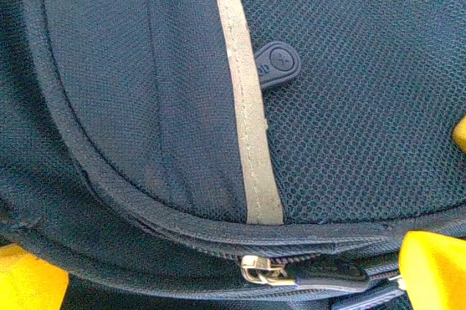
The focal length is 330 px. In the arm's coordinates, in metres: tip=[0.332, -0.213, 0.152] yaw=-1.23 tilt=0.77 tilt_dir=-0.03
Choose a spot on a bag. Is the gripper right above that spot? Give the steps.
Bag: pixel (126, 150)
Where the gripper would land: (232, 253)
Offset right in the image ≈ -0.032 m
Offset up in the image ≈ 0.027 m
Image right, in the arm's axes = (cos(yaw), sin(yaw)) = (cos(-1.23), sin(-1.23)) = (0.334, -0.942)
Image up, in the arm's axes = (-sin(yaw), cos(yaw)) = (0.942, 0.334)
Move = offset right · image right + offset up · image up = -0.032 · (0.334, -0.942) + 0.027 · (0.942, 0.334) = (0.015, 0.039) m
Goal = tip + move = (0.332, -0.213) + (0.015, 0.039) = (0.347, -0.174) m
Length of the move = √(0.015² + 0.039²) = 0.042 m
Lined up (within 0.02 m)? 0.042 ≥ 0.02, so no
